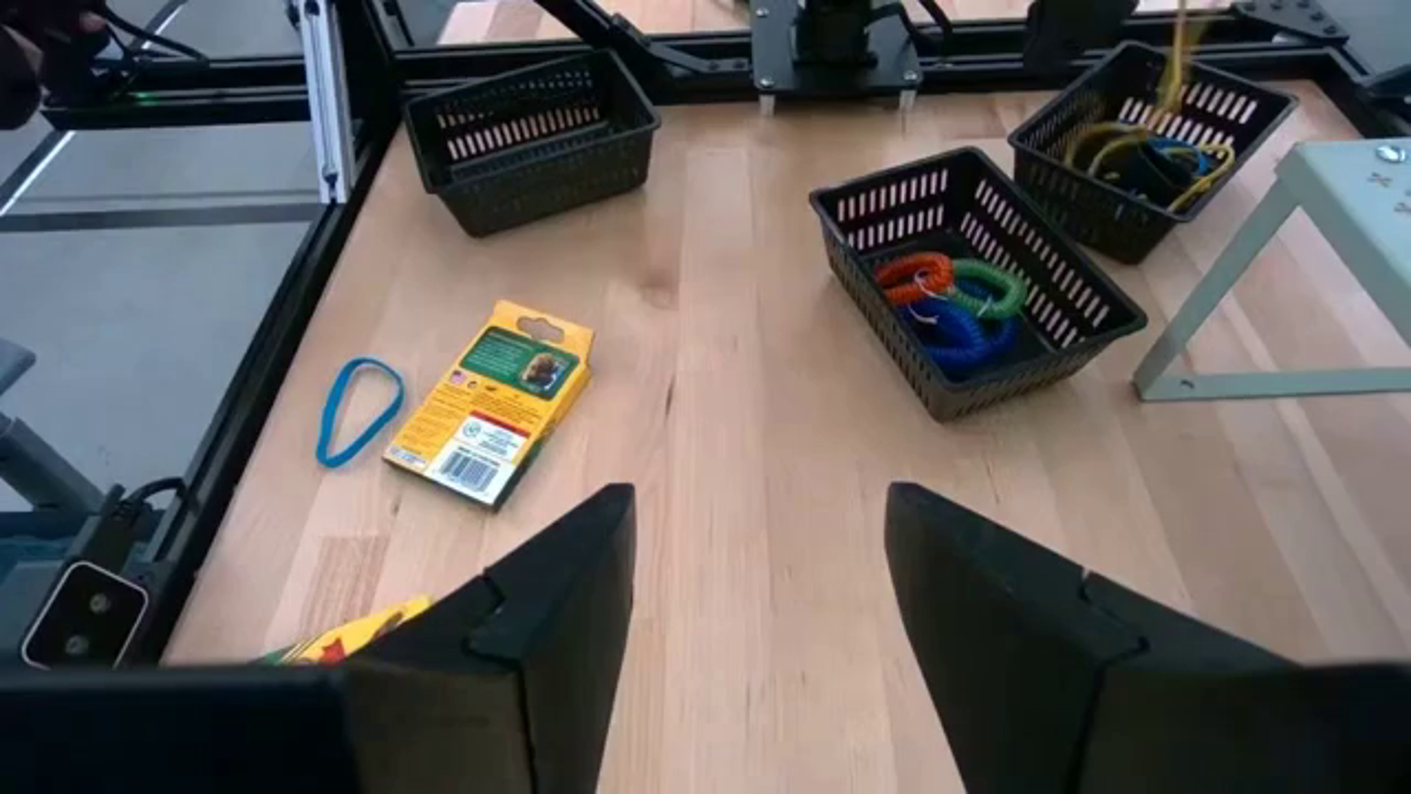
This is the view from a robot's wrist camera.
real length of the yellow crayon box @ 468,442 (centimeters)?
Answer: 11.1
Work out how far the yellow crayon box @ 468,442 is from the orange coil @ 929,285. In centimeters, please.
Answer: 26.1
